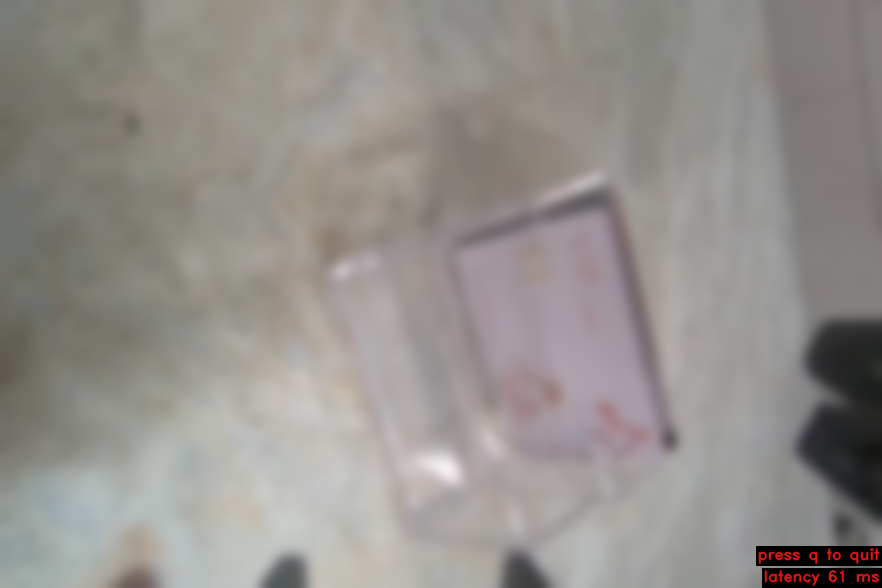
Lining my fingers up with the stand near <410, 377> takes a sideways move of 3 millimeters right.
